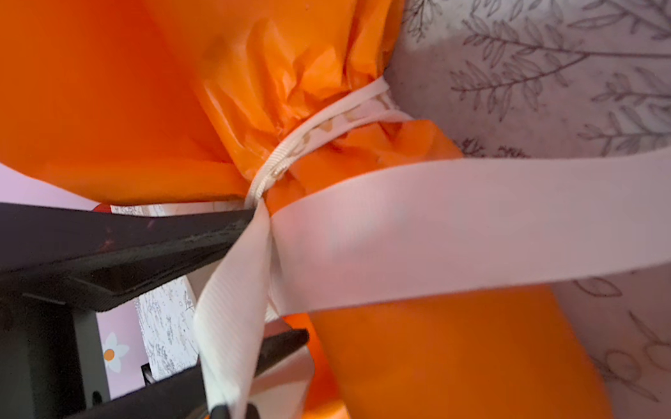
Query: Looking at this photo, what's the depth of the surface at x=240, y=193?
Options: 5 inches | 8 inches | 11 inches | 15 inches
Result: 5 inches
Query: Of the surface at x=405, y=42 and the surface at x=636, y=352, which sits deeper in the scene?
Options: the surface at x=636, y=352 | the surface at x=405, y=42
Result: the surface at x=405, y=42
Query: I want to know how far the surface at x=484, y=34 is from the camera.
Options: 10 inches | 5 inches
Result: 5 inches
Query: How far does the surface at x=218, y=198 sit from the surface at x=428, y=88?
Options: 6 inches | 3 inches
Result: 3 inches
